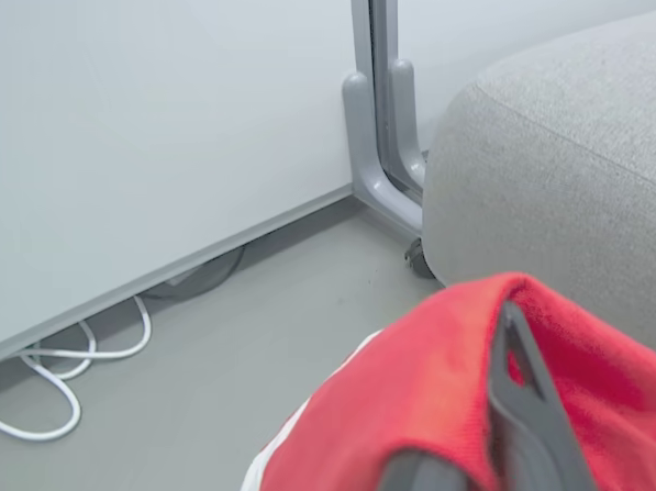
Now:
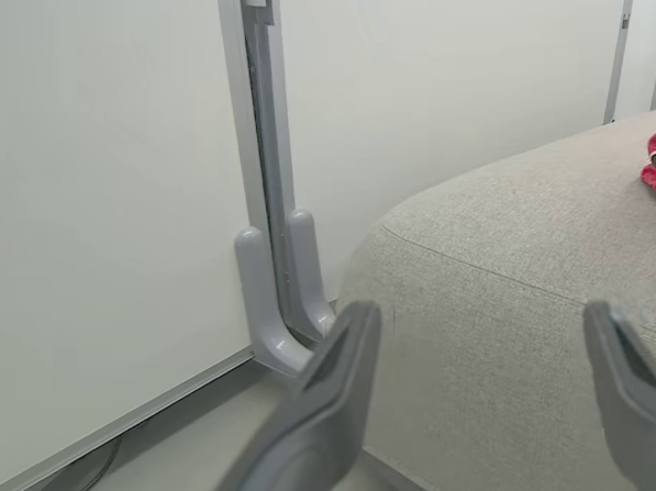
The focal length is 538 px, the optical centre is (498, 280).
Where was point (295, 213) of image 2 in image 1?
[397, 62]
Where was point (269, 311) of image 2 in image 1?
[369, 153]
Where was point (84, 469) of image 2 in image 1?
[216, 268]
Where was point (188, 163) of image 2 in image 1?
[306, 5]
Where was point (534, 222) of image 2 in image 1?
[616, 95]
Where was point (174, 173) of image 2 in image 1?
[294, 14]
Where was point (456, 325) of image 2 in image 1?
[529, 184]
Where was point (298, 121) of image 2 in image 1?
out of view
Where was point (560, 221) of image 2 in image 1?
[641, 96]
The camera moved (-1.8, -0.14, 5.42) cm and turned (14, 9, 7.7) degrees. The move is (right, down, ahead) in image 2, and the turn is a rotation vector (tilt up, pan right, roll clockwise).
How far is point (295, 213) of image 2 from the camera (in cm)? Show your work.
Match in image 1: (397, 62)
Lens distortion: small
With the camera's turn undone = (397, 62) rotated by (-14, -9, -7.7) degrees = (296, 218)
Shift in y = 218 - 213 = 5 px, too small to triangulate
Depth by eye ≈ 70.3 cm
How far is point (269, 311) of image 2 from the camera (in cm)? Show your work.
Match in image 1: (369, 153)
Lens distortion: small
With the camera's turn undone = (369, 153) rotated by (-14, -9, -7.7) degrees = (272, 308)
Shift in x = 272 - 269 = 3 px, too small to triangulate
Depth by eye ≈ 71.0 cm
